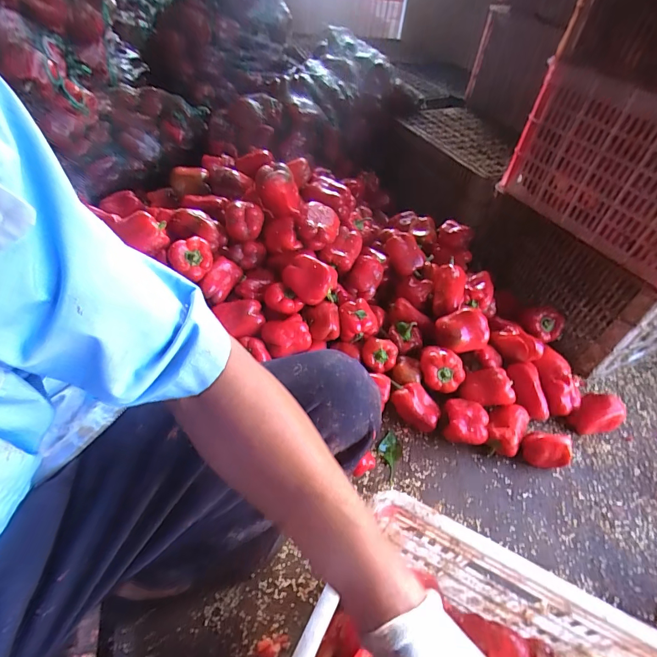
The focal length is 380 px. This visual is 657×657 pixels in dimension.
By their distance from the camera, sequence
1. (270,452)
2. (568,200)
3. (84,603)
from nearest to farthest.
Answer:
(270,452)
(84,603)
(568,200)

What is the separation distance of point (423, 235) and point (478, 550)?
1.06 m

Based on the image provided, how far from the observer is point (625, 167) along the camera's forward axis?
2.694ft

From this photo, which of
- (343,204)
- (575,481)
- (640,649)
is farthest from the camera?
(343,204)

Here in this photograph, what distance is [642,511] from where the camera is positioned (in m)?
0.75

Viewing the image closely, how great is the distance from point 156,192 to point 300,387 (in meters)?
1.44

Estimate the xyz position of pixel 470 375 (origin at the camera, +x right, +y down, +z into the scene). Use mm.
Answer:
(328, 108, 887)

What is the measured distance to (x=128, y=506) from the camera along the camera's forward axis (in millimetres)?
359

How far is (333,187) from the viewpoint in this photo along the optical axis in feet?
4.22

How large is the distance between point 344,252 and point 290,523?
84.6cm

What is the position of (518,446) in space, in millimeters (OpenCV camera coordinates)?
(385, 238, 778)

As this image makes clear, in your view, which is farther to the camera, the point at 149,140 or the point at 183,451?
the point at 149,140

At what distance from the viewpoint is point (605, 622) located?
383 millimetres

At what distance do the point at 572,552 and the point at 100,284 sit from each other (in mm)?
844

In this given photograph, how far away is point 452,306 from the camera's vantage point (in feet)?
3.11

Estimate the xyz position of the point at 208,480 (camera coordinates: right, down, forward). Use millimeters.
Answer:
(-112, 142, 359)

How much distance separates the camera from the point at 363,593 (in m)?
0.23

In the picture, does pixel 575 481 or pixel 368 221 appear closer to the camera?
pixel 575 481

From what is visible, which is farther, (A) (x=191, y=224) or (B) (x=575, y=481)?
(A) (x=191, y=224)

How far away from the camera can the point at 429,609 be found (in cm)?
22.8

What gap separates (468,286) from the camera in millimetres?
1020

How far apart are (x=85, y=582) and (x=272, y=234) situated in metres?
0.91

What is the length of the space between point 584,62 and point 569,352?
0.68 meters
